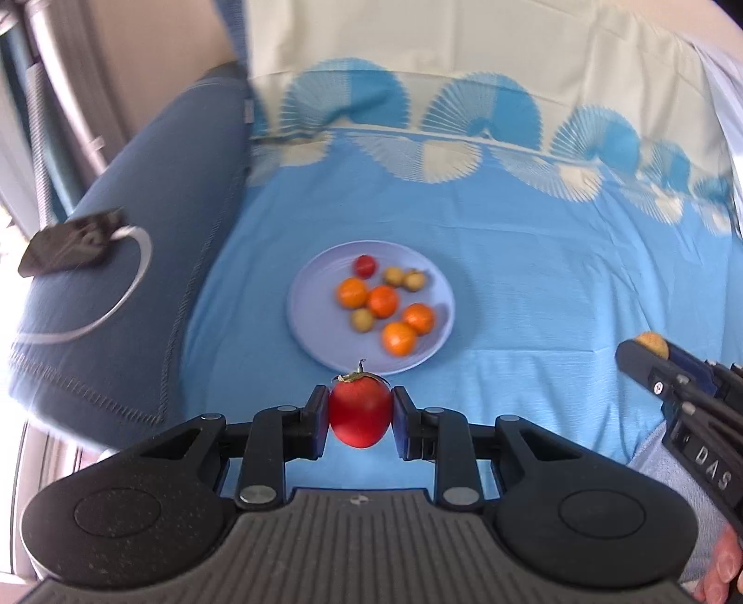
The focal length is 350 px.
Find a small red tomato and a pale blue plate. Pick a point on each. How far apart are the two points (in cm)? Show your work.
Small red tomato: pixel (360, 403), depth ≈ 13.1 cm
Pale blue plate: pixel (318, 321), depth ≈ 40.0 cm
Difference across the image ≈ 5.5 cm
Depth difference = 40.0 − 13.1 = 26.9 cm
Distance = √(difference across the image² + depth difference²) = √(5.5² + 26.9²) = 27.5 cm
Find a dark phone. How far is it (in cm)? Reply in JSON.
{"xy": [81, 242], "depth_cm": 26.4}
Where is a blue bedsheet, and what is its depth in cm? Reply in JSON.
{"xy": [561, 260], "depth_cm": 46.9}
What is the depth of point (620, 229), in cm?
50.9
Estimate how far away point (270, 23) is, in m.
0.457
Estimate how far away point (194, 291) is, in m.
0.405
